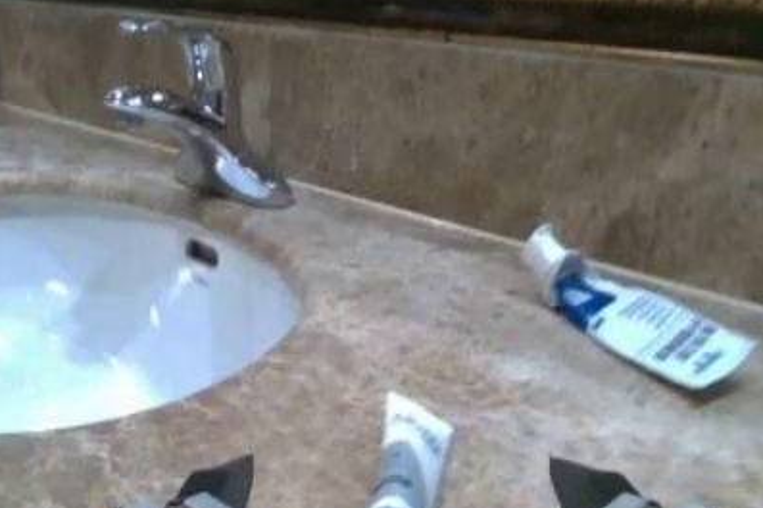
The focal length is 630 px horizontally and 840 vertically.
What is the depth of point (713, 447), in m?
0.31
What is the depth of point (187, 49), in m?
0.59
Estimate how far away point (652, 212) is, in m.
0.48
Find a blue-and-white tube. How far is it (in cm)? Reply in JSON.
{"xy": [635, 324], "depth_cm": 38.9}
